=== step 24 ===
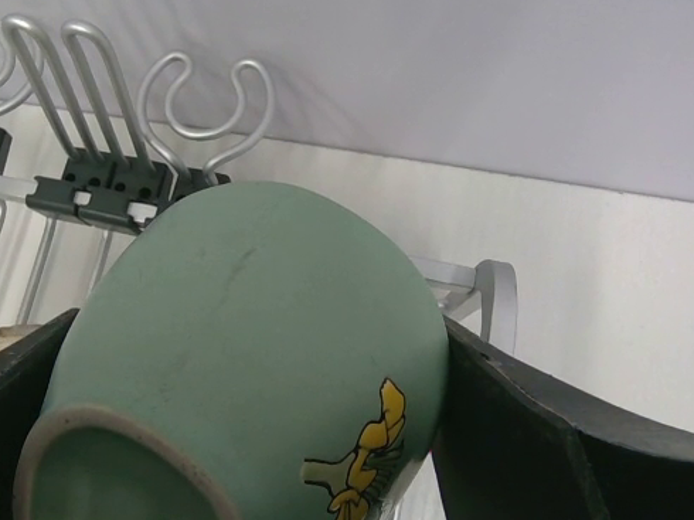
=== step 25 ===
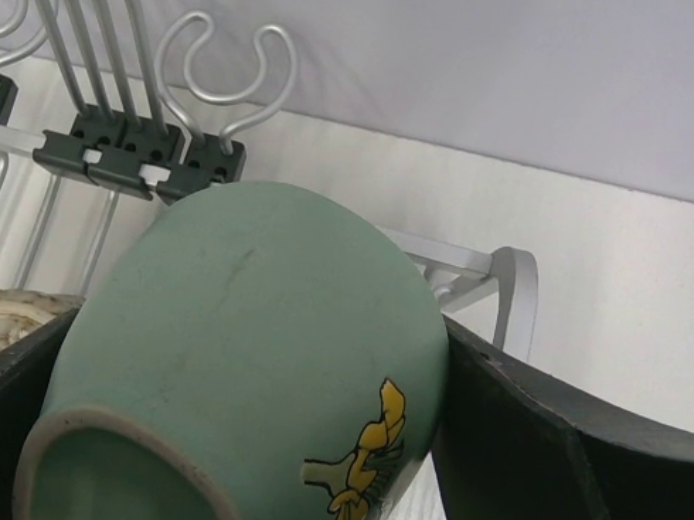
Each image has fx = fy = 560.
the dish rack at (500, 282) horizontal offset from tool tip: right: 6.7 centimetres
